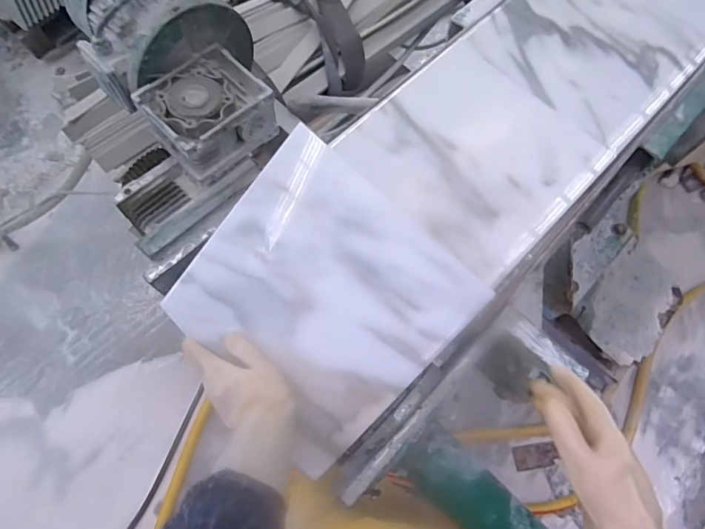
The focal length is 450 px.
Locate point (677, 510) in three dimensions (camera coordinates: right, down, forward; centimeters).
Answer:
(85.3, 64.4, 117.9)

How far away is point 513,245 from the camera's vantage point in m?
0.578

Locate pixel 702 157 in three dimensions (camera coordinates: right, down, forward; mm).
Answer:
(1145, -350, 1471)

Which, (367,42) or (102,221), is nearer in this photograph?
(367,42)

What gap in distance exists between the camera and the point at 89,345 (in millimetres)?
1290

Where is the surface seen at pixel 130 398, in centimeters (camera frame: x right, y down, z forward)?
(-60.6, 36.7, 122.7)

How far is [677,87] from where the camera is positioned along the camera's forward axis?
2.261 ft

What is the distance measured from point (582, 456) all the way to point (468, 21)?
65.8 cm

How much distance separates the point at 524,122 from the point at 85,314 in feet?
4.160

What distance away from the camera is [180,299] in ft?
1.961

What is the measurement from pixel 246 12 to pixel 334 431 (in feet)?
2.837

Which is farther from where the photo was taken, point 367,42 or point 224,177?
point 367,42

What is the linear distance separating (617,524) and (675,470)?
43.52 inches

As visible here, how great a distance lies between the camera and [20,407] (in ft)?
3.962

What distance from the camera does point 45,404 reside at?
122.4 centimetres

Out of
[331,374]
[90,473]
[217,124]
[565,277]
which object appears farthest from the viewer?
[90,473]

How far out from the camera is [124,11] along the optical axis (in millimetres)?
605

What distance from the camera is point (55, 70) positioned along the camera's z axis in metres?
1.602

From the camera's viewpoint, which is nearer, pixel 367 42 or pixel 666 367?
pixel 367 42

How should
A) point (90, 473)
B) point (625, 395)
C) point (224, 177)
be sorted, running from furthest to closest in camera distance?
point (625, 395)
point (90, 473)
point (224, 177)

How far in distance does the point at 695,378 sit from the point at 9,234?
2039 millimetres

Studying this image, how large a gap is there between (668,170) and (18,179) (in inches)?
83.15

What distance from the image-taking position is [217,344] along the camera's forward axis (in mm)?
560
